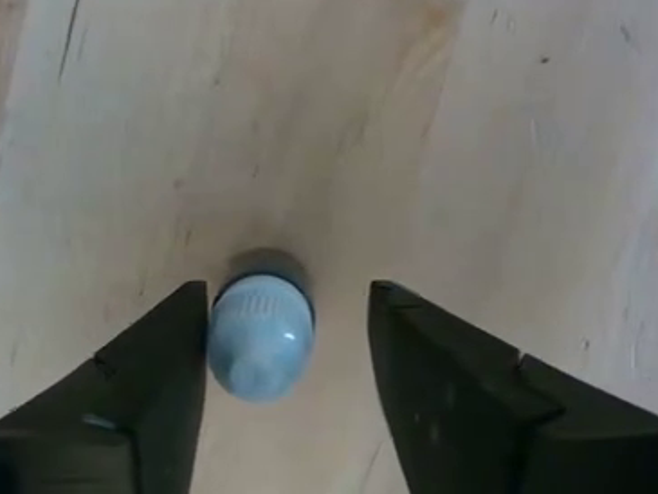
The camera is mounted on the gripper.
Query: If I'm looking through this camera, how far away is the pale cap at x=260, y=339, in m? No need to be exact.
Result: It's 0.09 metres away.
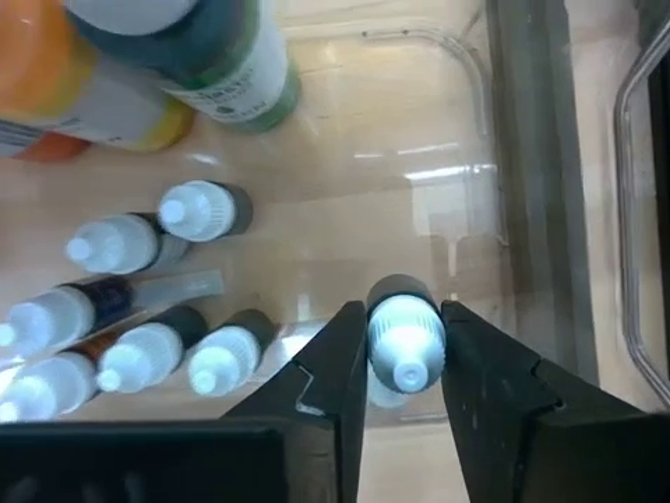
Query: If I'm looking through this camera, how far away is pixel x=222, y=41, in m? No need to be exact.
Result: It's 0.09 metres away.
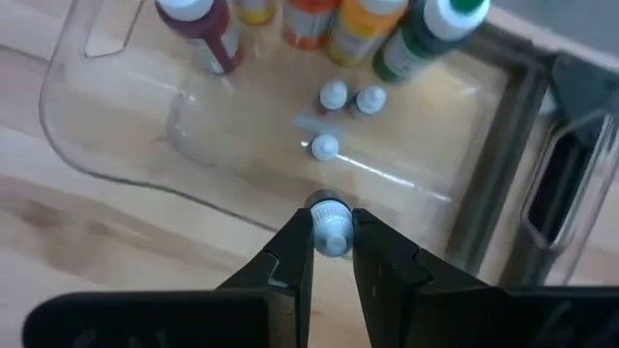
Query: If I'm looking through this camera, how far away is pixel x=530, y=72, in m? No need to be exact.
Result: It's 0.24 metres away.
